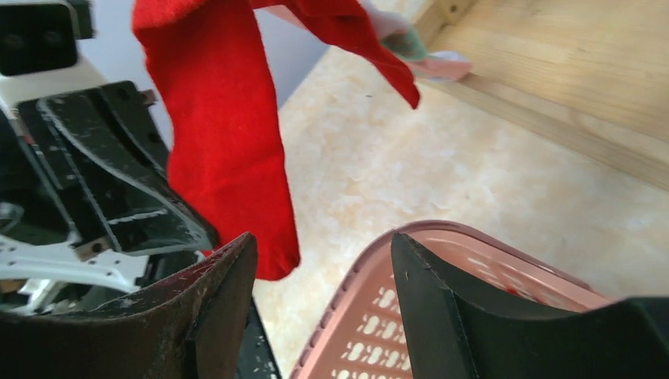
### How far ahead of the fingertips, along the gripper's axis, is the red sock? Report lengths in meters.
0.074

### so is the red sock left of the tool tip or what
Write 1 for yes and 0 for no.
1

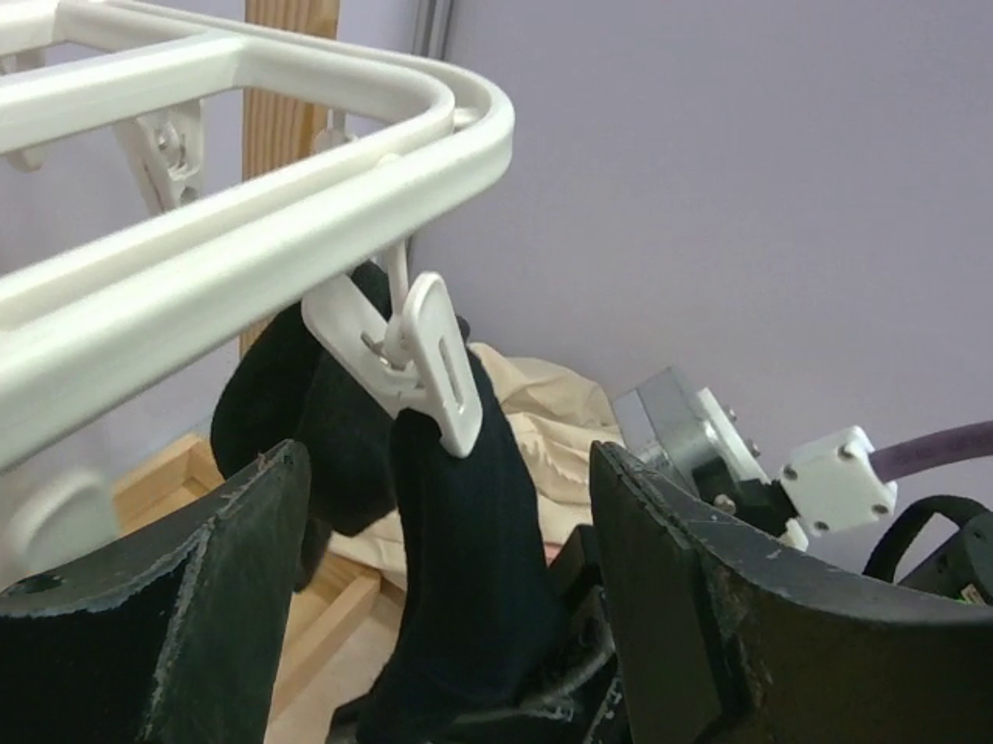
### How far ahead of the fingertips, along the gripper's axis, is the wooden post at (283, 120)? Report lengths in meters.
0.241

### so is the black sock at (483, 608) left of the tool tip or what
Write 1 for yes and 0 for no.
0

